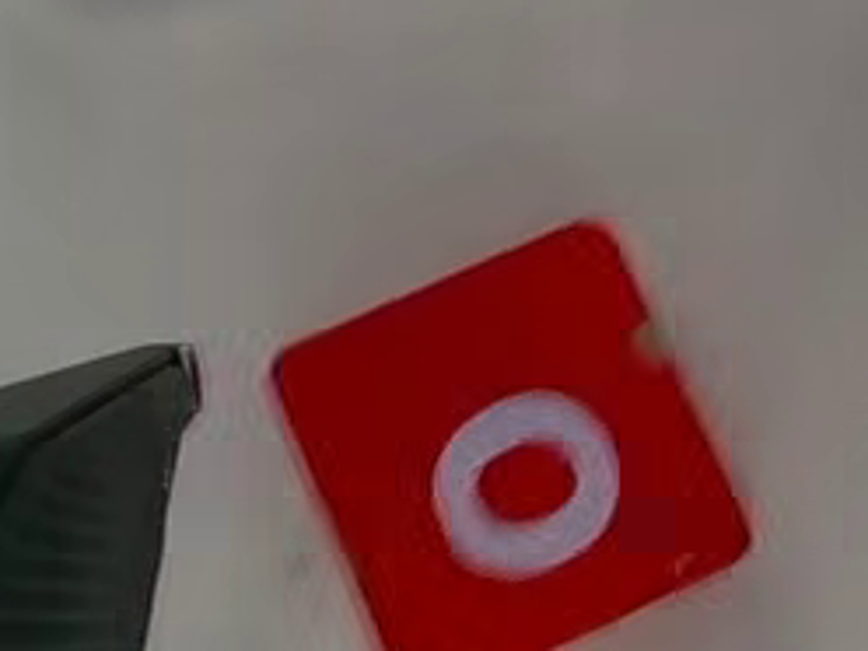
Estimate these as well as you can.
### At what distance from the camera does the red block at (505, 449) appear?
Close to 12.1cm.

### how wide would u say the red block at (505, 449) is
3.2cm

